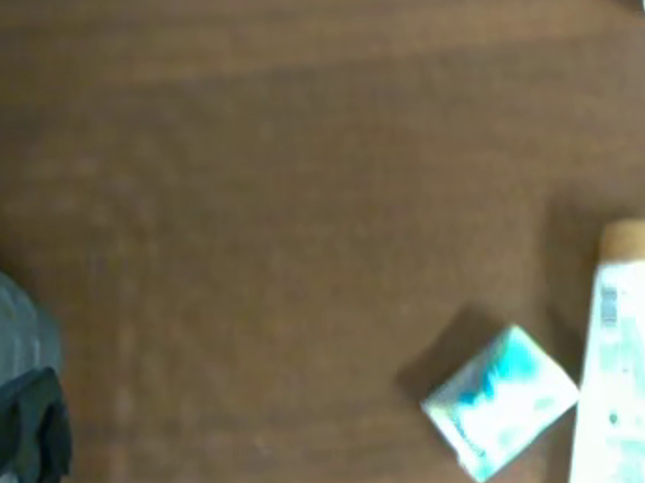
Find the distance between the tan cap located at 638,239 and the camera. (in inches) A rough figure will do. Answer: 14 in or so.
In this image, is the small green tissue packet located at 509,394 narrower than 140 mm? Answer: yep
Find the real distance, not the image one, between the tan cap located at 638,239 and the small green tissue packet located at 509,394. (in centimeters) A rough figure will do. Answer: Looks like 12 cm.
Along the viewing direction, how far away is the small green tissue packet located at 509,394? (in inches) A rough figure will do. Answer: Close to 13 in.
